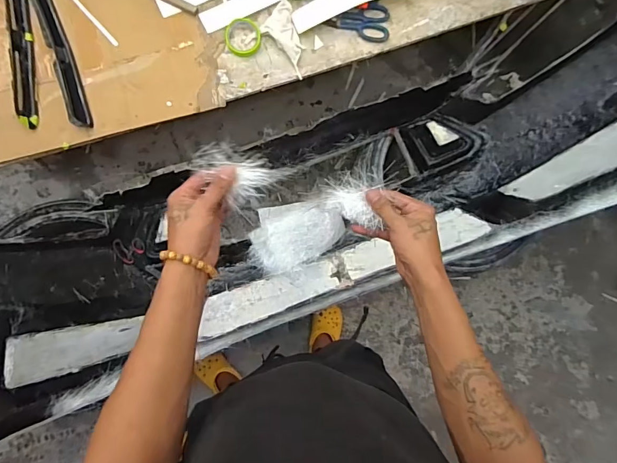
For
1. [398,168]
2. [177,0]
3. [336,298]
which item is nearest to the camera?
[177,0]

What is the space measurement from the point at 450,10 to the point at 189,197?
0.949m

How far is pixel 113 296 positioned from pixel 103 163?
2.012ft

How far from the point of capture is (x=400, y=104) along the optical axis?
1279 millimetres

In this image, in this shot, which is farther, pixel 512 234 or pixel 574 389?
pixel 574 389

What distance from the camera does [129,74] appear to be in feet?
3.251

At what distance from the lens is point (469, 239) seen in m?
1.184

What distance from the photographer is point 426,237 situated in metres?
0.501

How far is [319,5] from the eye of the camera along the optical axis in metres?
1.045

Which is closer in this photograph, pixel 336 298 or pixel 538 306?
pixel 336 298

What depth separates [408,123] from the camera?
1.320 metres

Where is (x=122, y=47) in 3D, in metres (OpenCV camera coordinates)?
(-0.461, -0.454, 0.996)

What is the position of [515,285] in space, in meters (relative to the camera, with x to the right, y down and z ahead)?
(0.784, 0.207, 1.572)

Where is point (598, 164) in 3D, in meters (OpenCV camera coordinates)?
(0.739, -0.170, 1.066)

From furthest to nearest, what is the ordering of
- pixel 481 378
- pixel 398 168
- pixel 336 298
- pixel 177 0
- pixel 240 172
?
1. pixel 398 168
2. pixel 336 298
3. pixel 177 0
4. pixel 240 172
5. pixel 481 378

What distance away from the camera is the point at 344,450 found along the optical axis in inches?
12.62

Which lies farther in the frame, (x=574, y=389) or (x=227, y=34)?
(x=574, y=389)

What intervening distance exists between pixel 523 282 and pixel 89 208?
152.6 cm

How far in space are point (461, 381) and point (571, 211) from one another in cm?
92.6

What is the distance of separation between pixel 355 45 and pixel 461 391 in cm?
89.6

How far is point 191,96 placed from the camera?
988 mm

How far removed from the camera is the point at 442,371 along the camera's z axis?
469mm

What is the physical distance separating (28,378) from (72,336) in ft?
0.405
